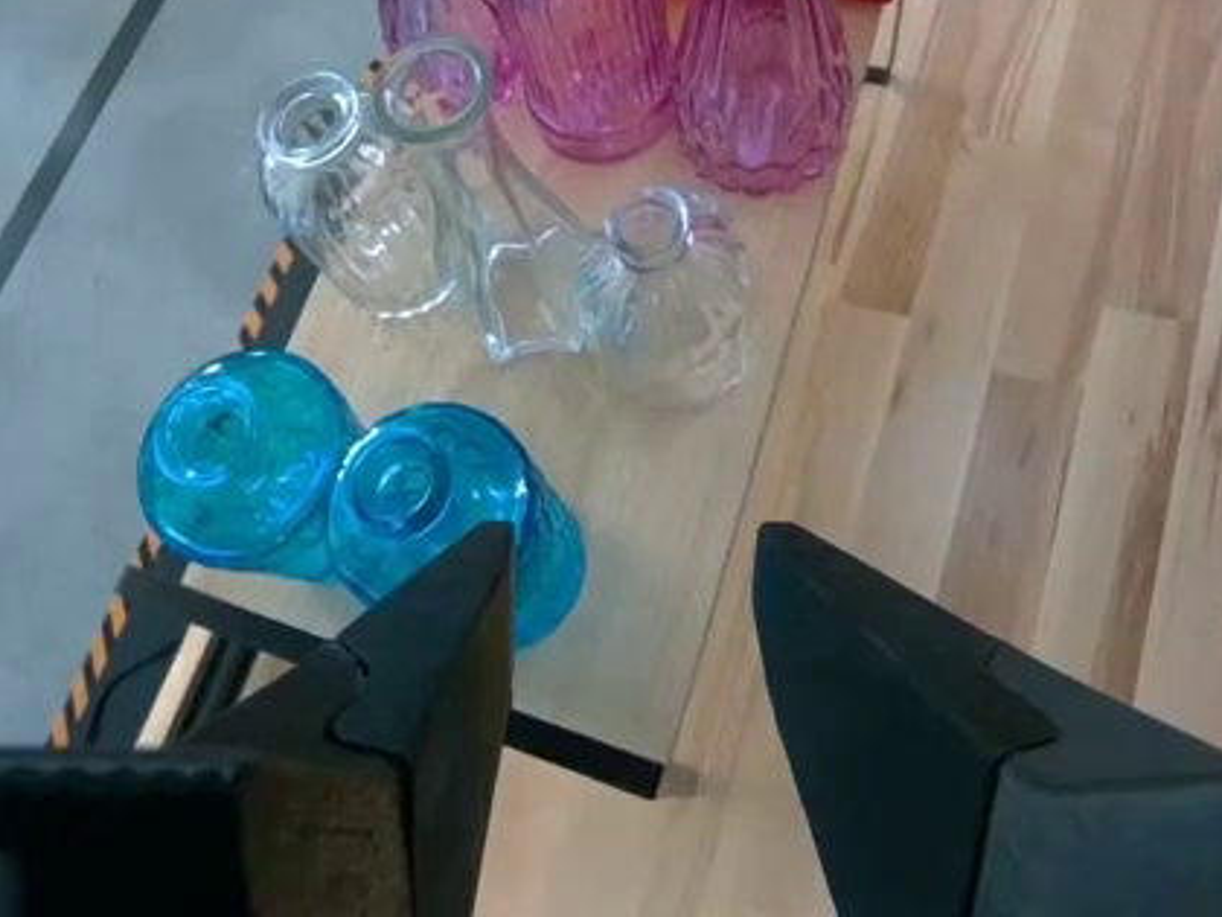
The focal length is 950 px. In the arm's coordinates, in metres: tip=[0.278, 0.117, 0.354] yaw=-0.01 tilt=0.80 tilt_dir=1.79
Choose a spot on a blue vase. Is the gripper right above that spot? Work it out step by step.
Blue vase: pixel (254, 426)
Where the gripper would land: (772, 757)
Error right in the picture ≈ -0.133 m
Error up in the picture ≈ 0.080 m
Picture right, in the arm's axes = (cos(yaw), sin(yaw)) = (cos(-0.01), sin(-0.01)) = (1.000, -0.010)
Picture up, in the arm's axes = (-sin(yaw), cos(yaw)) = (0.010, 1.000)
Move = error right × picture right + error up × picture up = -0.133 × (1.000, -0.010) + 0.080 × (0.010, 1.000) = (-0.132, 0.081) m
New position = tip + move = (0.278, 0.117) + (-0.132, 0.081) = (0.146, 0.198) m
Distance to move = √((-0.132)² + 0.081²) = 0.155 m
Lined up (within 0.02 m)? 0.155 ≥ 0.02, so no
